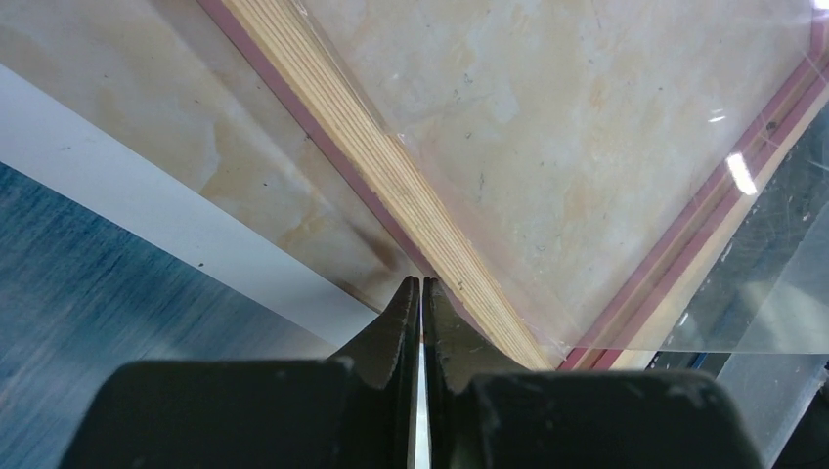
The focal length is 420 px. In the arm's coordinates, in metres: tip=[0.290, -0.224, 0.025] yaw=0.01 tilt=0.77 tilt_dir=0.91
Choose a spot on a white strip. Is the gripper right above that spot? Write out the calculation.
White strip: pixel (56, 147)
Going straight down, the gripper lands at: (406, 279)
Offset right in the image ≈ -0.091 m
Offset up in the image ≈ 0.053 m
Image right, in the arm's axes = (cos(yaw), sin(yaw)) = (cos(0.01), sin(0.01)) = (1.000, 0.010)
Image up, in the arm's axes = (-sin(yaw), cos(yaw)) = (-0.010, 1.000)
Move = offset right · image right + offset up · image up = -0.091 · (1.000, 0.010) + 0.053 · (-0.010, 1.000) = (-0.092, 0.052) m
New position = tip + move = (0.290, -0.224) + (-0.092, 0.052) = (0.198, -0.172) m
Distance to move = √((-0.092)² + 0.052²) = 0.106 m
Lined up (within 0.02 m)? 0.106 ≥ 0.02, so no
